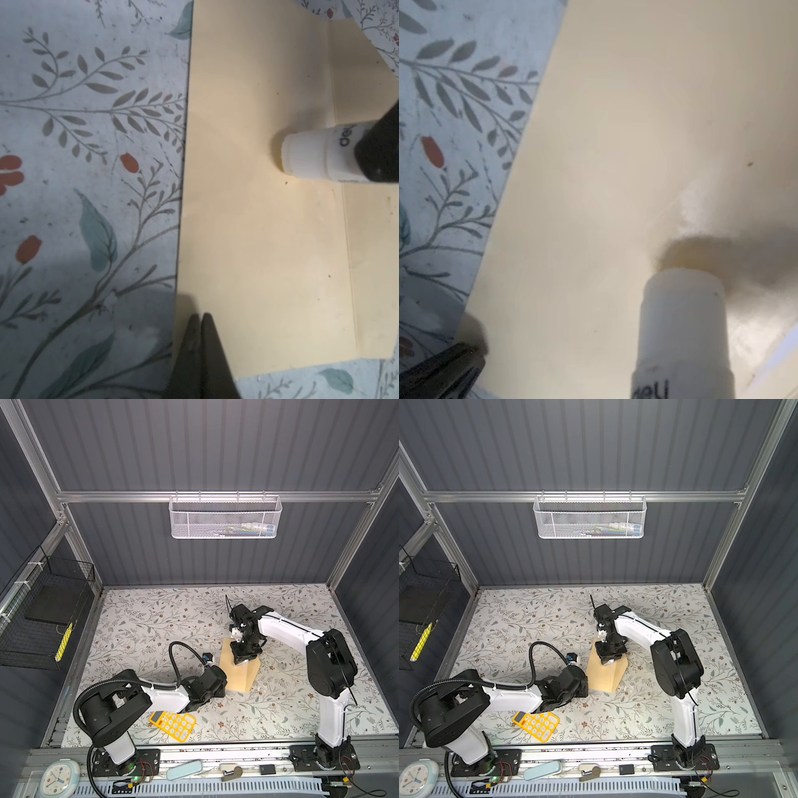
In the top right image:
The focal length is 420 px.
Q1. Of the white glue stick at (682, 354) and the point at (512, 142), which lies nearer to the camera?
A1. the white glue stick at (682, 354)

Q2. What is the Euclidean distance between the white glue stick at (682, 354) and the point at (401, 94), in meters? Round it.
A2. 0.11 m

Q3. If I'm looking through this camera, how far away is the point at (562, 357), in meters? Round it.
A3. 0.16 m

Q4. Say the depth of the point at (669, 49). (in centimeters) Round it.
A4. 10 cm

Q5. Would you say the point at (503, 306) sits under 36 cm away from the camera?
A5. yes

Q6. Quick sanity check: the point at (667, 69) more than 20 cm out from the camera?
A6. no

